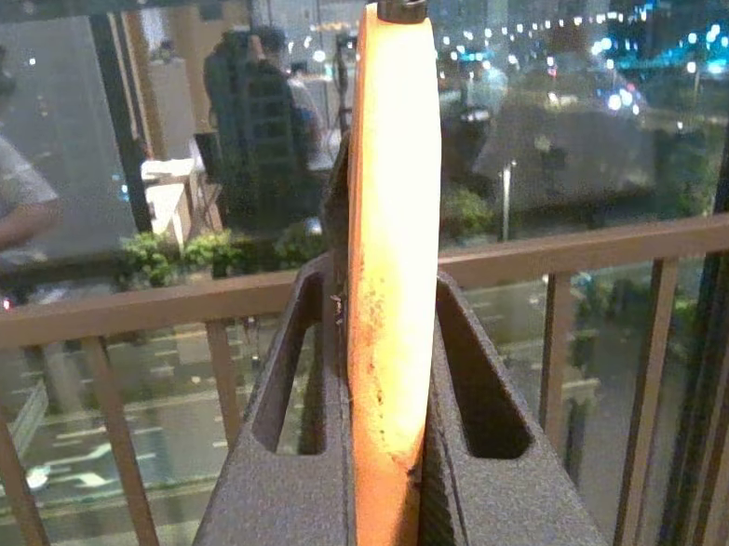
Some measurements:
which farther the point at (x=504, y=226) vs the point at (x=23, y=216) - The point at (x=504, y=226)
